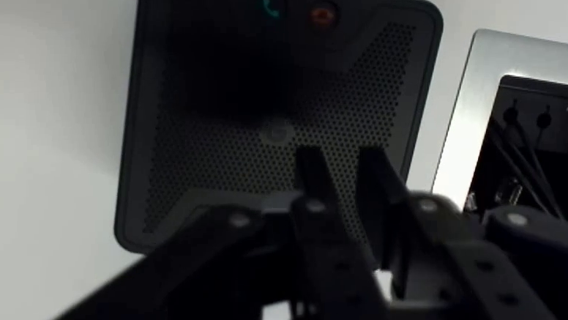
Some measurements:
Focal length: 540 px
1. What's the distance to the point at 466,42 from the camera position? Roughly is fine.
Approximately 292 mm.
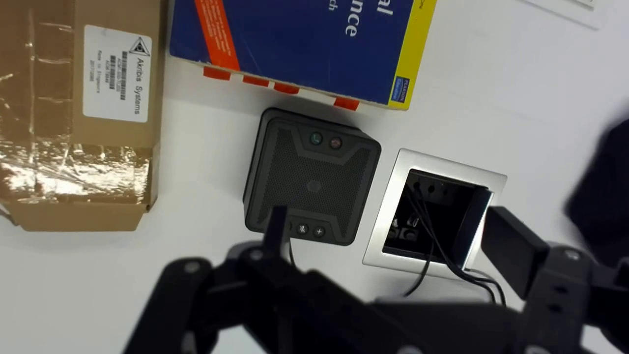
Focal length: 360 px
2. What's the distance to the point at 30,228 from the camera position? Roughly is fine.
Approximately 337 mm.
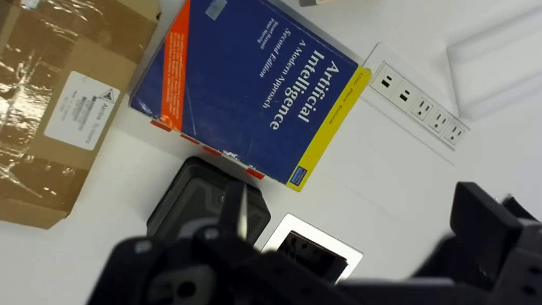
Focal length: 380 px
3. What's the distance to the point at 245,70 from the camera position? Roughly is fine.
Approximately 456 mm.
